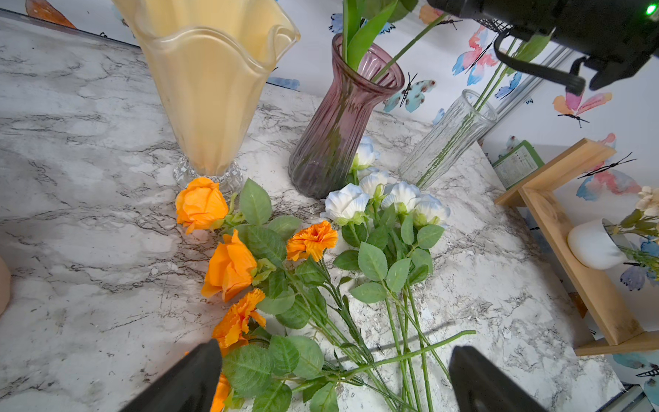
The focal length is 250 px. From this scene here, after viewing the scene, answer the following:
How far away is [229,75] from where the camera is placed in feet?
0.69

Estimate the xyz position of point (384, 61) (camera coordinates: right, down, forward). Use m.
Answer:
(0.073, -0.177, 0.334)

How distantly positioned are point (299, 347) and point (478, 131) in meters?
0.44

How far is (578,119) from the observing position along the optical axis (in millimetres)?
642

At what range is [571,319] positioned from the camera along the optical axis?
54.4cm

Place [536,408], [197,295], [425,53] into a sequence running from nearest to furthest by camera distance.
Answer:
[536,408] → [197,295] → [425,53]

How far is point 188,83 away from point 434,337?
17.65 inches

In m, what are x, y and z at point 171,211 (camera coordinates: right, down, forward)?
(-0.210, 0.008, 0.337)

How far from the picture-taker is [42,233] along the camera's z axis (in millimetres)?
273

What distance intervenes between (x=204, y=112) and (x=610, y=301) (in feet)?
2.65

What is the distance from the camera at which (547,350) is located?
1.531ft

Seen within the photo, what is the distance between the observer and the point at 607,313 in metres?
0.48

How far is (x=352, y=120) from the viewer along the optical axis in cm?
33.3

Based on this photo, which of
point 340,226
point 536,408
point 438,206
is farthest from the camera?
point 438,206

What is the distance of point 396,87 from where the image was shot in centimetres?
29.4

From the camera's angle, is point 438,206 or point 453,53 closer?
point 438,206

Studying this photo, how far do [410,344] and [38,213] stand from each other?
0.49 m

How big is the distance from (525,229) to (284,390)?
0.72m

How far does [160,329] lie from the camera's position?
0.882 ft

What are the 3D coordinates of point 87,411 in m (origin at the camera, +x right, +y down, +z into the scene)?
(-0.217, 0.172, 0.220)

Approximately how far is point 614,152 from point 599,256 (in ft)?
0.79

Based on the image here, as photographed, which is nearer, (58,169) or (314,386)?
(314,386)

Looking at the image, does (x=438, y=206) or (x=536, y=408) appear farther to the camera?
(x=438, y=206)
